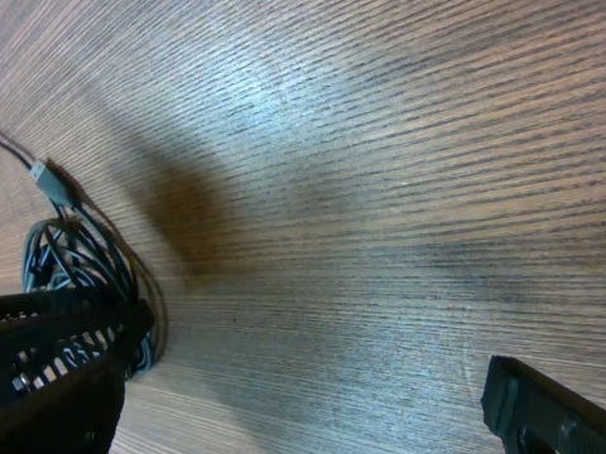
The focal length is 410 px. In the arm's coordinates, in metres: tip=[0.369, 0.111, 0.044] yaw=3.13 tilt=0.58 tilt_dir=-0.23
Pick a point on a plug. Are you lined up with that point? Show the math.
Plug: at (57, 188)
Going straight down, the gripper lands at: (399, 285)
Error right in the picture ≈ -0.220 m
Error up in the picture ≈ 0.006 m
Picture right, in the arm's axes = (cos(yaw), sin(yaw)) = (cos(3.13), sin(3.13)) = (-1.000, 0.012)
Picture up, in the arm's axes = (-sin(yaw), cos(yaw)) = (-0.012, -1.000)
Move = error right * picture right + error up * picture up = -0.220 * (-1.000, 0.012) + 0.006 * (-0.012, -1.000) = (0.220, -0.009) m
Goal = tip + move = (0.369, 0.111) + (0.220, -0.009) = (0.589, 0.102) m
Distance to move = sqrt(0.220^2 + (-0.009)^2) = 0.220 m
Lined up (within 0.02 m)? 0.220 >= 0.02, so no
